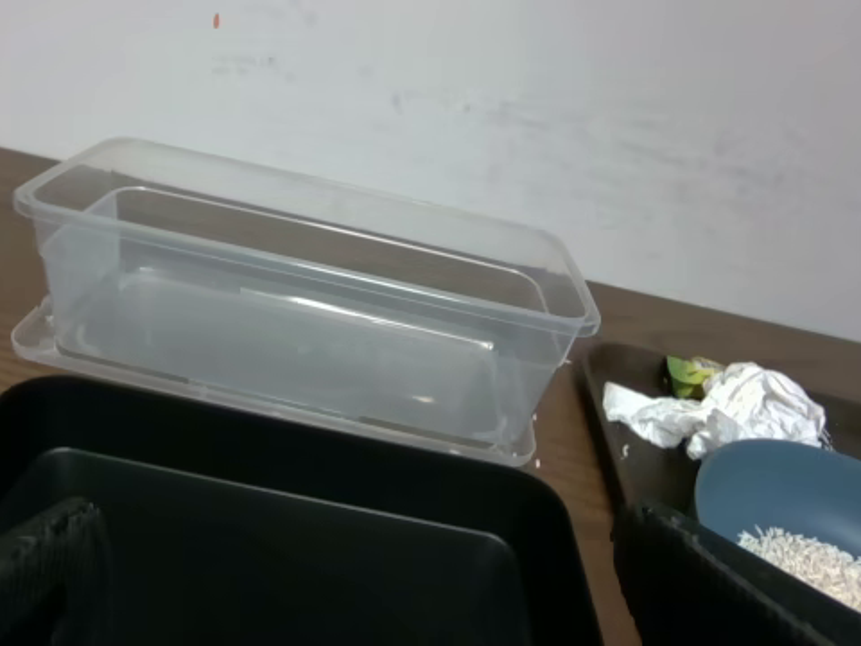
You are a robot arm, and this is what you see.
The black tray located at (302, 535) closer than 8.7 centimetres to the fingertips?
No
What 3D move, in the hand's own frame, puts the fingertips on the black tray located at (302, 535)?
2.7 centimetres left; 14.2 centimetres down; 13.6 centimetres forward
